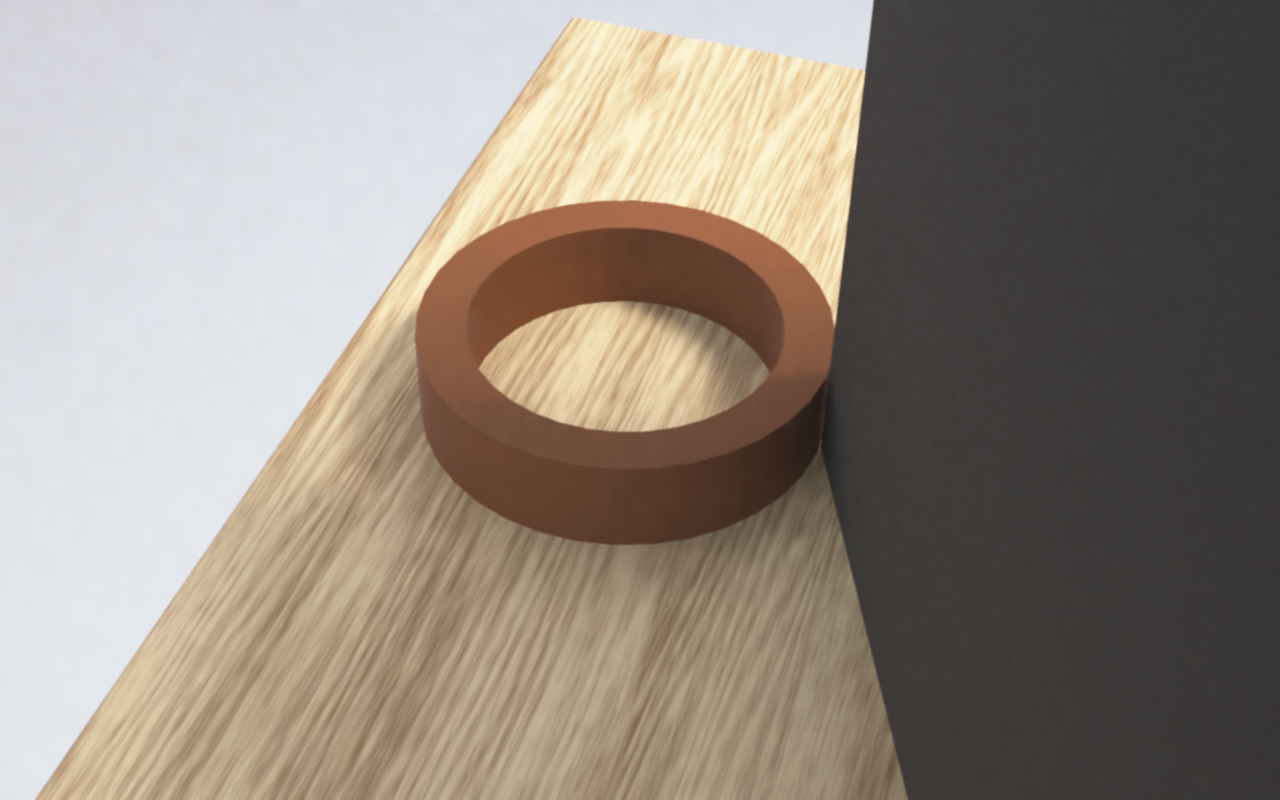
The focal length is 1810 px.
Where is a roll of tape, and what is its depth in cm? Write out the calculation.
Pixel: (633, 466)
Opposite edges: (418, 372), (828, 372)
Apparent size = 828 - 418 = 410 px
Real size ~ 9.5 cm
Depth = focal length * real size / apparent size = 1810 * 9.5 / 410 = 41.9 cm
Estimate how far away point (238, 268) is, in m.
1.796
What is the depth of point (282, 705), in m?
0.375
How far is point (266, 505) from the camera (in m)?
0.418
